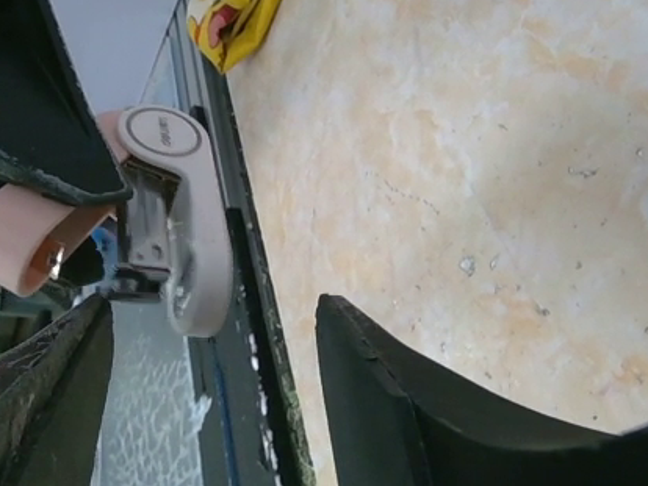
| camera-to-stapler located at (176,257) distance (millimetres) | 145 |
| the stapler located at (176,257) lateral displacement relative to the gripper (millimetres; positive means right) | -10 |
